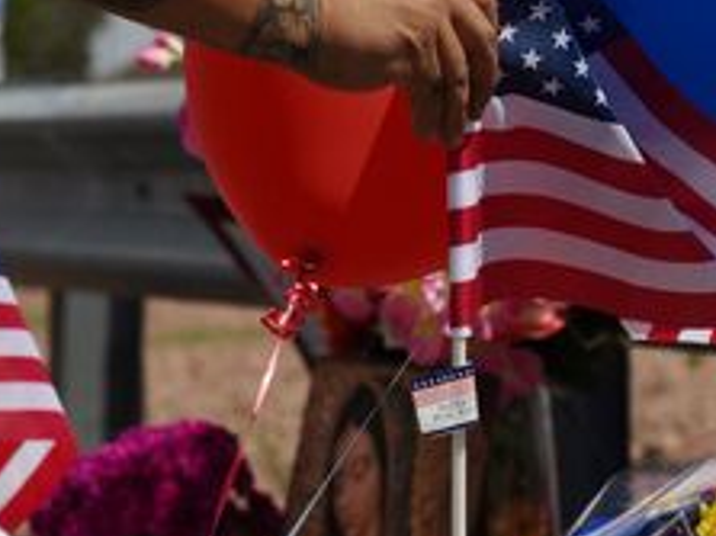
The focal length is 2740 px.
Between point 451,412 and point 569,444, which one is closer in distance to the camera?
point 451,412

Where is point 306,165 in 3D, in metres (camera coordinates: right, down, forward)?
(-0.06, -0.13, 3.35)

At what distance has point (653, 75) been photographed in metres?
3.16

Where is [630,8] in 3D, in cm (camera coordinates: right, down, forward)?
(34, -32, 336)

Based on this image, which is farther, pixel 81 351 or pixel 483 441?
pixel 81 351

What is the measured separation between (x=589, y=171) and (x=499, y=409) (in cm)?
118

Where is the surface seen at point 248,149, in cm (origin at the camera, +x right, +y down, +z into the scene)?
(-14, -15, 343)

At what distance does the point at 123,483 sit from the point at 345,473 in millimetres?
456

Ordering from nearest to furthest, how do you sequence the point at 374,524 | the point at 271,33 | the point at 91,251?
the point at 271,33 → the point at 374,524 → the point at 91,251

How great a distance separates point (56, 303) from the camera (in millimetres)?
8034

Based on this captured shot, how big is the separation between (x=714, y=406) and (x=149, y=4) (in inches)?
236

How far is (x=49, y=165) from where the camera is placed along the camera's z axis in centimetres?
771

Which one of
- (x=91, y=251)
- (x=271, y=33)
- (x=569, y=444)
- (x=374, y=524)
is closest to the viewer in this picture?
(x=271, y=33)

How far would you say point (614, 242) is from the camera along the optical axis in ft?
10.2

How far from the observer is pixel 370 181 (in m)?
3.32

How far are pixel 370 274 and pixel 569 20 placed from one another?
0.52m

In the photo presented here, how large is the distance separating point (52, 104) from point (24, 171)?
312 millimetres

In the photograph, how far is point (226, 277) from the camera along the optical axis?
21.4 ft

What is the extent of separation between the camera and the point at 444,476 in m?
4.07

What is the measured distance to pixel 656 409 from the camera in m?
8.59

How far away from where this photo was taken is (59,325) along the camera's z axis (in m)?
7.87

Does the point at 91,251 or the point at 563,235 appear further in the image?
the point at 91,251

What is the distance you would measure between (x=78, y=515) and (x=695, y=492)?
1.43 m
